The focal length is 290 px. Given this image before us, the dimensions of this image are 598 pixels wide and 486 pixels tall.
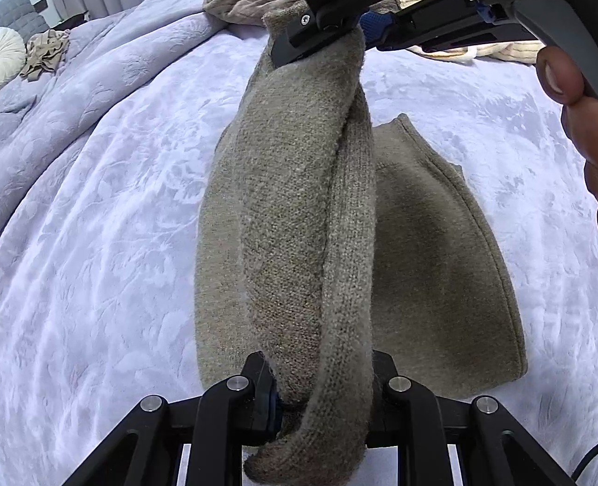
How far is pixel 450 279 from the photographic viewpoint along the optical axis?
19.2 centimetres

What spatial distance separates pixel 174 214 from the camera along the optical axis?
254 millimetres

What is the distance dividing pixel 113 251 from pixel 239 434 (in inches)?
9.69

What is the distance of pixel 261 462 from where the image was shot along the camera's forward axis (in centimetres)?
6.3

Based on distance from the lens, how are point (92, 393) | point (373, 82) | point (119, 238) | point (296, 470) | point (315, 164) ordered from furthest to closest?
point (373, 82)
point (119, 238)
point (92, 393)
point (315, 164)
point (296, 470)

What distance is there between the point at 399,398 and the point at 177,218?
241mm

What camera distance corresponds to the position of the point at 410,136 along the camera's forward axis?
0.262 m

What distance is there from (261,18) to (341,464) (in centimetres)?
56.6

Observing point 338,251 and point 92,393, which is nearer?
point 338,251

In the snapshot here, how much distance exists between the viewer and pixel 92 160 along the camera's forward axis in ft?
0.991

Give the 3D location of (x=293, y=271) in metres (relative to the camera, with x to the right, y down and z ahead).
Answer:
(-0.002, 0.008, 0.081)

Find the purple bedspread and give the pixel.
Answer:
(62,217)

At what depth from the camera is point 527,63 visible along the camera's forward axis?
1.297ft

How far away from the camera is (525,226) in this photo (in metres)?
0.233

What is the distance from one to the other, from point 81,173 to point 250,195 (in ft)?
1.148

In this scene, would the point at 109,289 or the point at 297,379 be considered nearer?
the point at 297,379

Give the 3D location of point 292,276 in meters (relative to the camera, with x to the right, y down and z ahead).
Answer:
(-0.002, 0.009, 0.081)

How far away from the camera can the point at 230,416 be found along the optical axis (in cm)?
6.3
